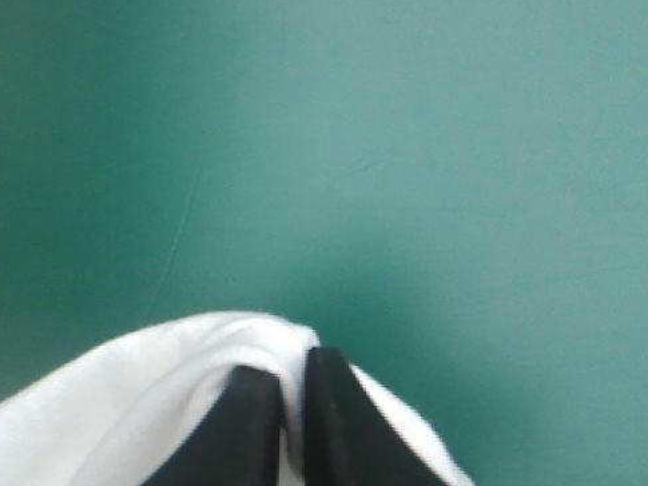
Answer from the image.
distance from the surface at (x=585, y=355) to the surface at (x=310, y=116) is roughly 3.9 in
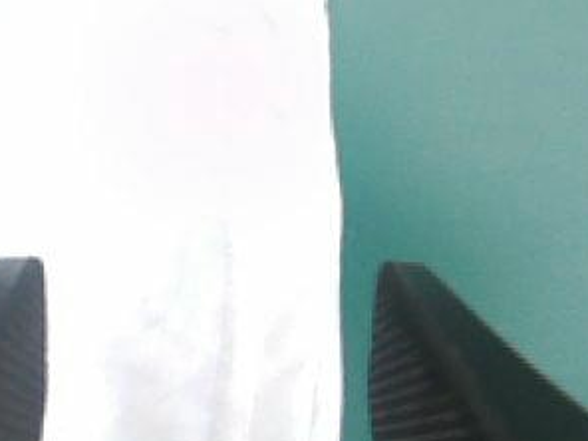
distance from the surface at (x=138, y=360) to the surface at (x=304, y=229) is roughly 1.7 in
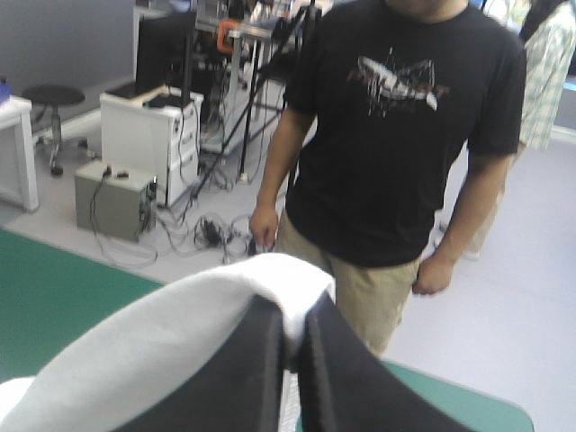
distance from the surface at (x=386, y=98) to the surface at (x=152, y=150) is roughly 67.3 in
